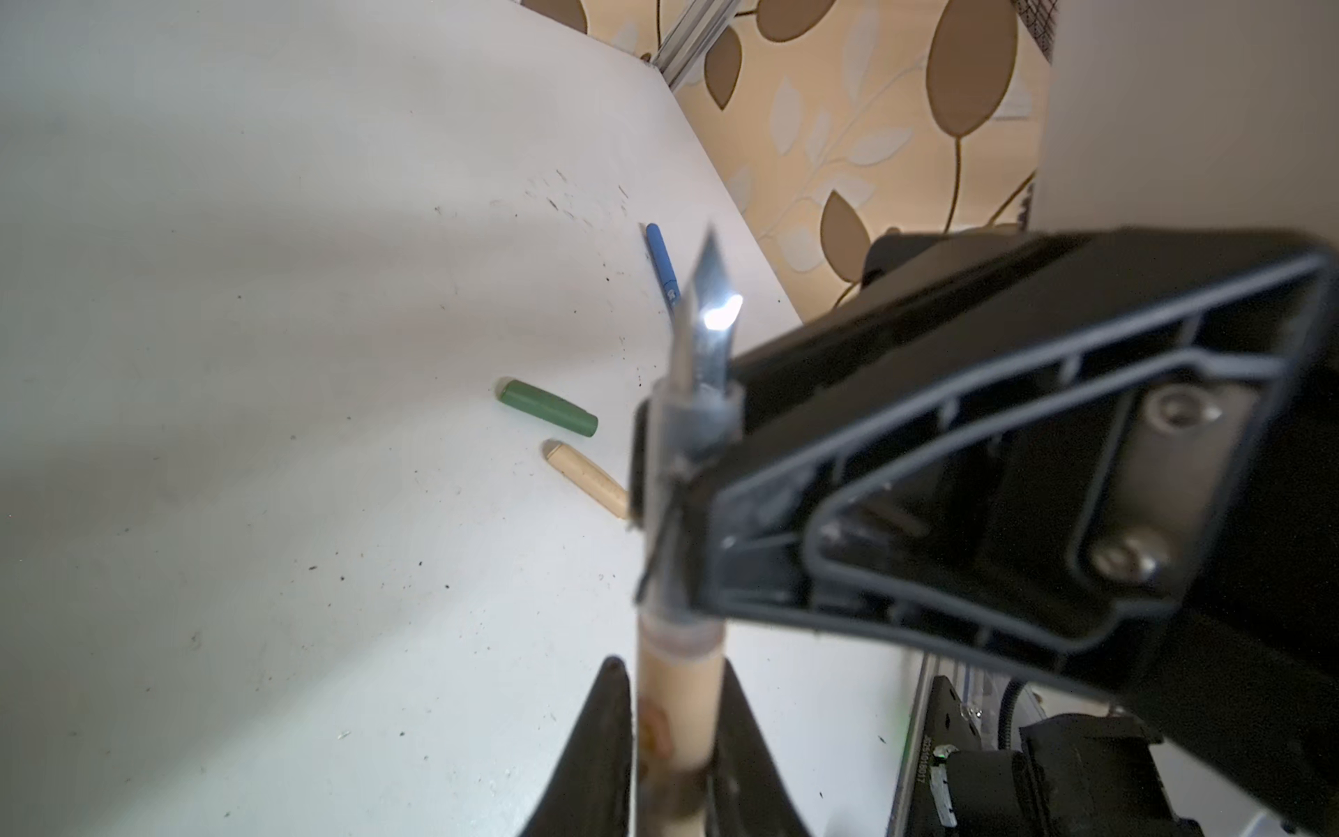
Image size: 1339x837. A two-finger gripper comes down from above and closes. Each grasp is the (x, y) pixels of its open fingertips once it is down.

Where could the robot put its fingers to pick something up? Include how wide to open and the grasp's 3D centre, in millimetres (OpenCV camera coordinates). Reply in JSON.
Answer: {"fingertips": [[487, 384], [601, 437]], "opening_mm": 74, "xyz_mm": [-70, -2, 271]}

